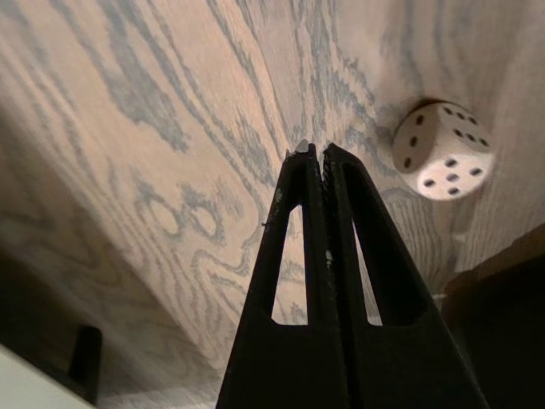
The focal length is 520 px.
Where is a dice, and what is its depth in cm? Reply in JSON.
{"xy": [442, 150], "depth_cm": 32.5}
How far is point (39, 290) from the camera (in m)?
0.52
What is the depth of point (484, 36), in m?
0.32
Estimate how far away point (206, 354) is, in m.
0.66
